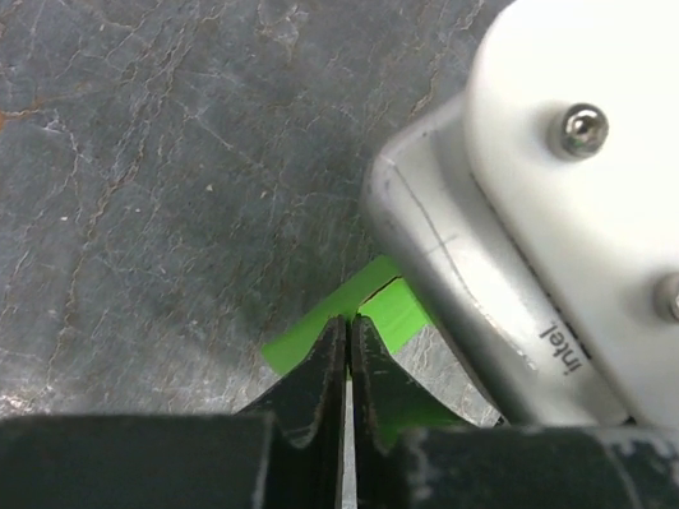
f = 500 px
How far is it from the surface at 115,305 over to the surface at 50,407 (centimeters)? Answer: 4.8 centimeters
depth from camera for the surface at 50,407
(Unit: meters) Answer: 0.207 meters
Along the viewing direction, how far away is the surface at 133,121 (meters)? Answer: 0.228 meters
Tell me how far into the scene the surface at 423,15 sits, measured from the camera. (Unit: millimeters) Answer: 299 millimeters
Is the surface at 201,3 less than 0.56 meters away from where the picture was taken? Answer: Yes
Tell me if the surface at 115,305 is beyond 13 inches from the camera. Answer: No
